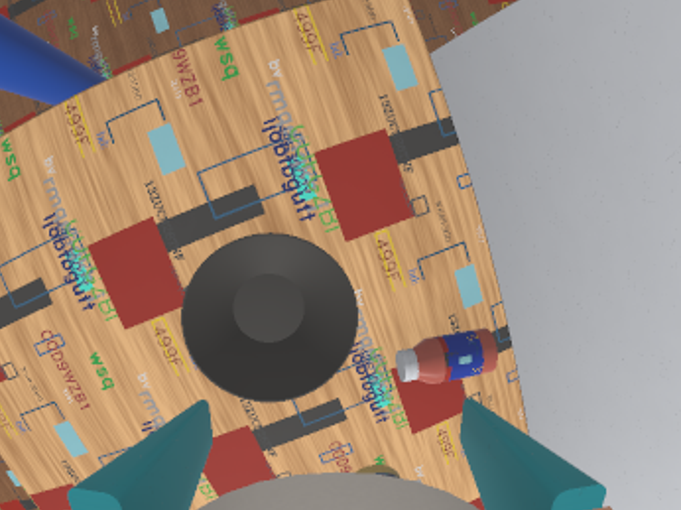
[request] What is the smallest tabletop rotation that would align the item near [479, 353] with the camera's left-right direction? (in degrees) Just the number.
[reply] 5
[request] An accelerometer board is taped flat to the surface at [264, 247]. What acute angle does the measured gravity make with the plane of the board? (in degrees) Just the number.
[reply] 44
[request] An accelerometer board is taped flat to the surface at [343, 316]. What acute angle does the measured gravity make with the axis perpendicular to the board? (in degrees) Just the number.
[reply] 46
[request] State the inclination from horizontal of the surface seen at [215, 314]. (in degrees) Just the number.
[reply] 45
